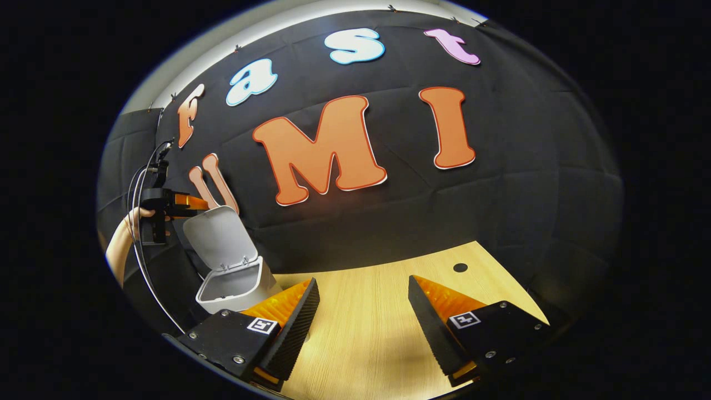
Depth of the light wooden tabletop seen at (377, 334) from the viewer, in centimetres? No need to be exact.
37
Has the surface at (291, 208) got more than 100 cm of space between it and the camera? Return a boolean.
False
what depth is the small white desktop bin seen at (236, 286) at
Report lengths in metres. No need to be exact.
0.41
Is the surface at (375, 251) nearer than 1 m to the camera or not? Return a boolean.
True
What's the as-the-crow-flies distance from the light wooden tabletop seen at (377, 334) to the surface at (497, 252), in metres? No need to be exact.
0.63
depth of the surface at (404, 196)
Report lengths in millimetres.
506
